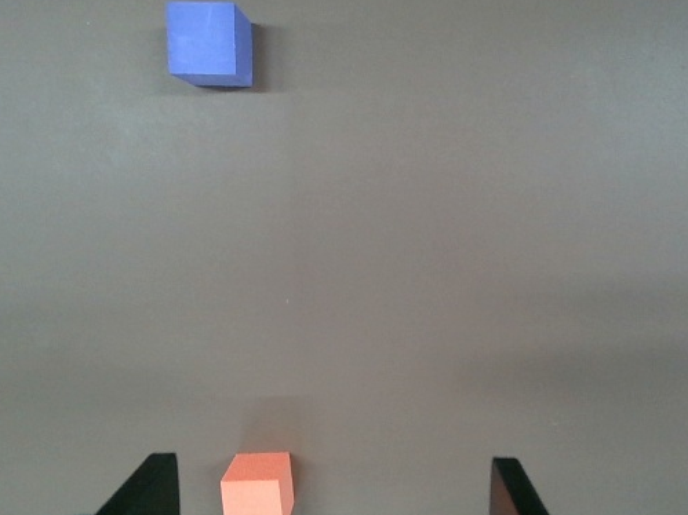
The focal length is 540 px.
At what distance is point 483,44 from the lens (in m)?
0.515

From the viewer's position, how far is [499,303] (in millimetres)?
552

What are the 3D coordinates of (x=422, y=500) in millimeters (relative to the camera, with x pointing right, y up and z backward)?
(89, -277, -592)

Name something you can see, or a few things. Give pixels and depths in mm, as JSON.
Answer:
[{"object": "purple block", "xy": [208, 43], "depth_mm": 470}, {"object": "orange block", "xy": [257, 495], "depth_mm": 539}]

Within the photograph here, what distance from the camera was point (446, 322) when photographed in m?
0.559

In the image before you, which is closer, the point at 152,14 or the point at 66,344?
the point at 152,14

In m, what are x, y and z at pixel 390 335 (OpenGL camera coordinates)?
(0.050, -0.083, -0.565)

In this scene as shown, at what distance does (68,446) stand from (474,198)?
1.731ft

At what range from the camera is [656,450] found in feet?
1.851

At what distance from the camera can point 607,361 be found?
0.553m

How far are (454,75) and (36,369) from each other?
0.544m

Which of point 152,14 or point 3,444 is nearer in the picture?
point 152,14

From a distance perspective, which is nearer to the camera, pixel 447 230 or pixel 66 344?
pixel 447 230

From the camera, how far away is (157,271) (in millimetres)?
573

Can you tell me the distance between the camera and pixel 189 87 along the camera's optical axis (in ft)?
1.775

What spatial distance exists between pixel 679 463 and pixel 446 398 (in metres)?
0.274

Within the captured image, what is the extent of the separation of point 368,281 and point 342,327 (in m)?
0.057

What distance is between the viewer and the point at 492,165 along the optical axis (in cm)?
53.1
